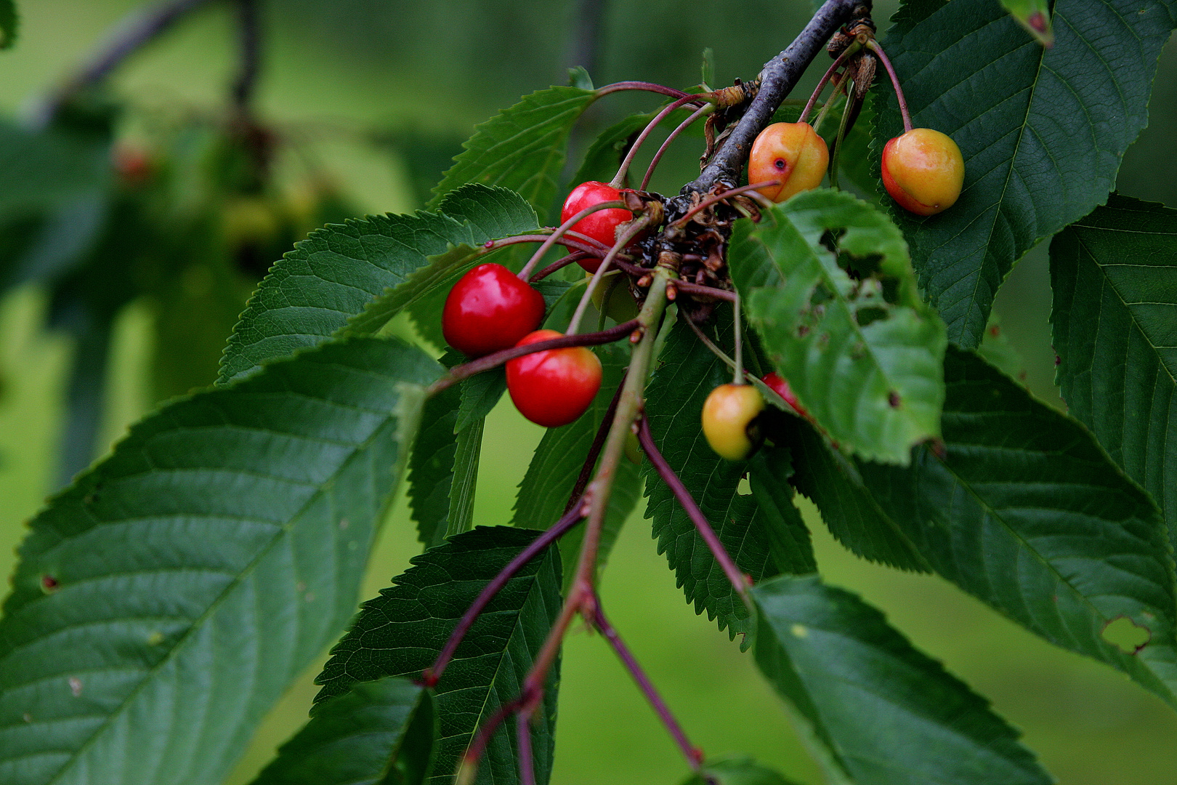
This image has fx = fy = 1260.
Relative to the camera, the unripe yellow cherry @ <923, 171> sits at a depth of 17.5 cm.
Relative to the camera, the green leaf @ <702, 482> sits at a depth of 18.5 cm.
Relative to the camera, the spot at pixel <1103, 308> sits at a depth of 19.1 cm.
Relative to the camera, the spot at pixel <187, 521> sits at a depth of 15.1 cm.
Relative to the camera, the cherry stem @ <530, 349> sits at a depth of 16.3 cm.
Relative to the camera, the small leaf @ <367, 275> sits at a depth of 18.4 cm.
